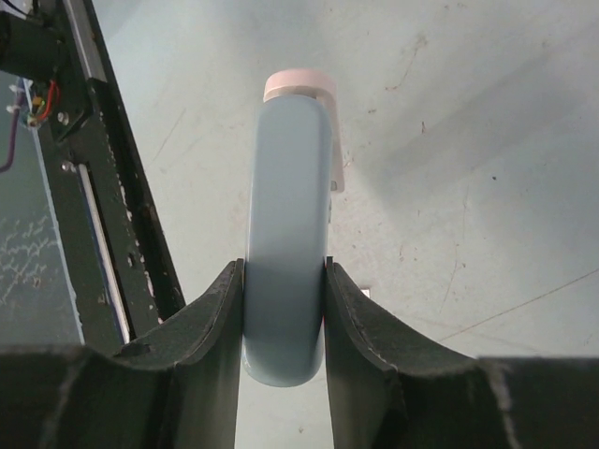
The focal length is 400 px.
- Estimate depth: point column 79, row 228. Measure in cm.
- 44 cm
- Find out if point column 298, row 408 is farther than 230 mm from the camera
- Yes
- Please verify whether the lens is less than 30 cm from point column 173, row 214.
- No
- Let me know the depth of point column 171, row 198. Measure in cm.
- 37 cm
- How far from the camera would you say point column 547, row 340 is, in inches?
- 9 in
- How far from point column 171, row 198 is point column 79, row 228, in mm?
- 144 mm
